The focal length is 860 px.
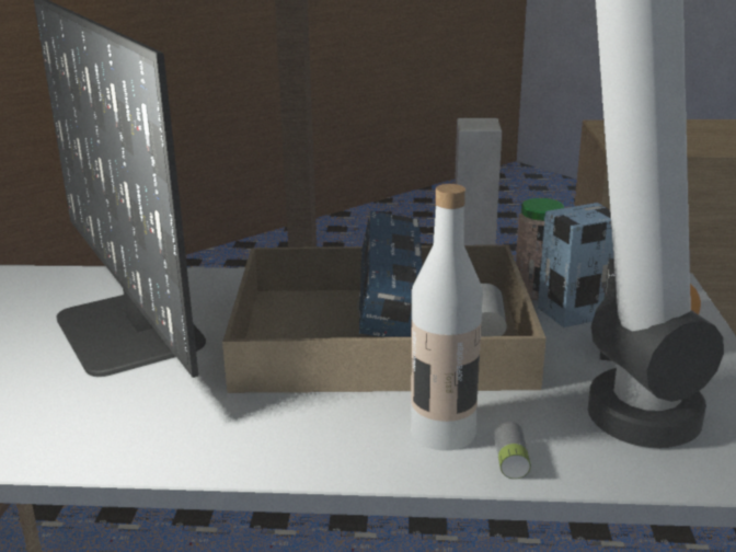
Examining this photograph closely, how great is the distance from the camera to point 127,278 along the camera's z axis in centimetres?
115.6

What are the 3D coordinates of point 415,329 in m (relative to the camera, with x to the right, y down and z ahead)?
(0.052, 0.058, 0.940)

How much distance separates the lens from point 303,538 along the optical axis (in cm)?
214.6

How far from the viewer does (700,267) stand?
2.222 meters

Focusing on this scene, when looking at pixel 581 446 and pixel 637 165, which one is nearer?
pixel 637 165

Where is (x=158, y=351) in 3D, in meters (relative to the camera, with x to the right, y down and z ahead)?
(-0.289, 0.103, 1.174)

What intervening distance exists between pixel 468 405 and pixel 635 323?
0.205 meters

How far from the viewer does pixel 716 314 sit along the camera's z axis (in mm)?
1276

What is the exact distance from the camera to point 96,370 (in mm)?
1127

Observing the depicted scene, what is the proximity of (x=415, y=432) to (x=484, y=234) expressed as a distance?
160.2 centimetres

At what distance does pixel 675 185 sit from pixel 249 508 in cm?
55.8

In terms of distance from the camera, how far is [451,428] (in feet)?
3.174

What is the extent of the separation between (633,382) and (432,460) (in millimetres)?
247

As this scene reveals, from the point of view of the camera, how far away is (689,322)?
3.036ft

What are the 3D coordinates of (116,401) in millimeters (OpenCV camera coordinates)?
(-318, 159, 1078)

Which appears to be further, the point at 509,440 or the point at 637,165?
the point at 509,440

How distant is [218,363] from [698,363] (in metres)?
0.604

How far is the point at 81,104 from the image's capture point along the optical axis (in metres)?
1.163

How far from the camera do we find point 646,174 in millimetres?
857

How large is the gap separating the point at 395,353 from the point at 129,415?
33.7cm
